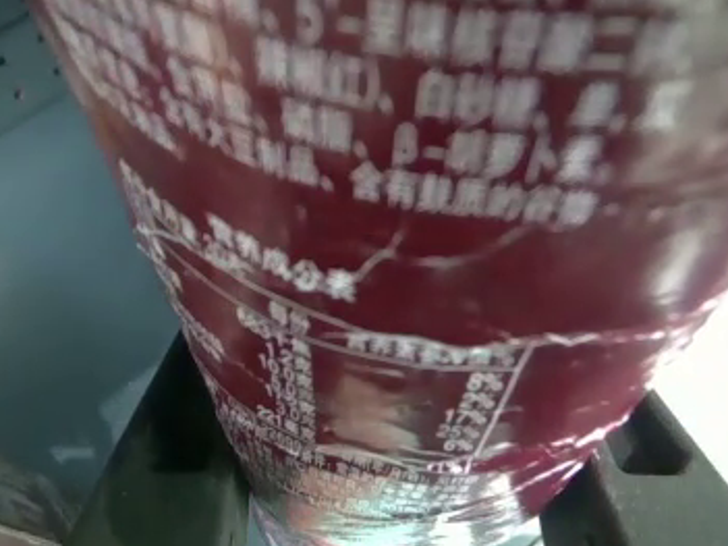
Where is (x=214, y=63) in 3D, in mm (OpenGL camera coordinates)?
(-9, 12, -39)

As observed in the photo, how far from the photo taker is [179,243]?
5.3 centimetres

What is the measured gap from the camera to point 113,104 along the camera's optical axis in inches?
1.83

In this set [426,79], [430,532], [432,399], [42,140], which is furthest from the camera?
[42,140]

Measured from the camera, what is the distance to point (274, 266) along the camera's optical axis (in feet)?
0.16

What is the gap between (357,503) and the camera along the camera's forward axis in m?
0.08

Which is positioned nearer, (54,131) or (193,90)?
(193,90)

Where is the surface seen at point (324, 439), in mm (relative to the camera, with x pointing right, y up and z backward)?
(-4, -16, -66)

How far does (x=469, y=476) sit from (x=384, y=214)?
0.04 metres

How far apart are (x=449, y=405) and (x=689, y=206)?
0.084 ft

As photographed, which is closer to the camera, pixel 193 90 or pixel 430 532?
pixel 193 90

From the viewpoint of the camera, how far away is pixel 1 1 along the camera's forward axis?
307mm

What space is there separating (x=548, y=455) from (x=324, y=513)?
0.03 metres

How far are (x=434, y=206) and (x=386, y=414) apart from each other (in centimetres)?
2.4

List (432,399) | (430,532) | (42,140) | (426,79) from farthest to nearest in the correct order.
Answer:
(42,140) → (430,532) → (432,399) → (426,79)

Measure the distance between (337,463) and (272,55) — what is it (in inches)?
1.76

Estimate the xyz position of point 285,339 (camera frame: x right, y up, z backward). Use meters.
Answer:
(-0.007, -0.005, -0.056)

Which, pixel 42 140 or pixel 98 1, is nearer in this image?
pixel 98 1

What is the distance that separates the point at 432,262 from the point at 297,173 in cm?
1.1

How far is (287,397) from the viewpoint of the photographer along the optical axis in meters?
0.06

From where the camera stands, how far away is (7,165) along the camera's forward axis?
341 millimetres

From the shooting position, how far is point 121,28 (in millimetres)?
41

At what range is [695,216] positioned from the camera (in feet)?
0.14
